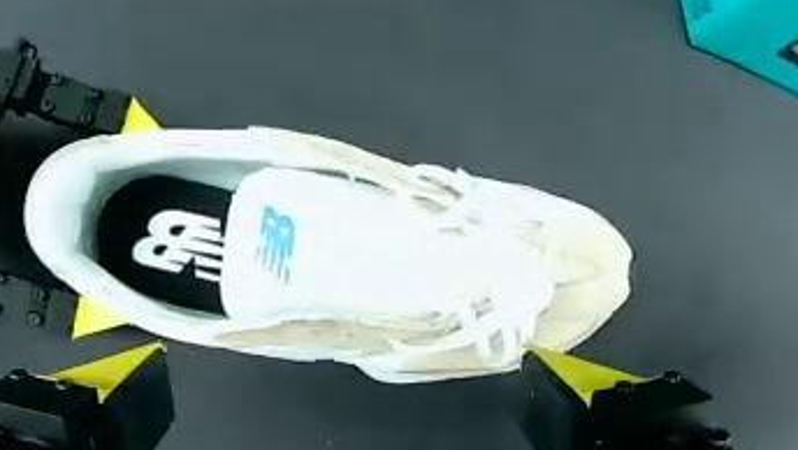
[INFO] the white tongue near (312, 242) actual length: 8.8cm
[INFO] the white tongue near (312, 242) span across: 4.8cm
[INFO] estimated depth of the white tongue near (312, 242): 17.3cm
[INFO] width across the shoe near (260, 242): 8.5cm
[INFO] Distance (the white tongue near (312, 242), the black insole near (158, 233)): 8.7cm
